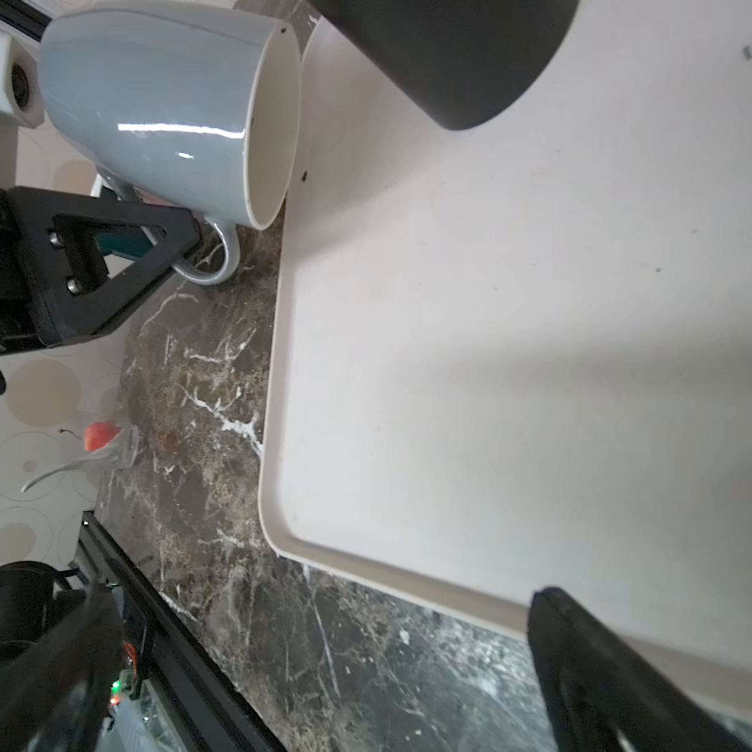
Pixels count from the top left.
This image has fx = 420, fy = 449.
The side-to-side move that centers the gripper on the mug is 6.3 cm left.
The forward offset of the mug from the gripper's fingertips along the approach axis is 14.0 cm.
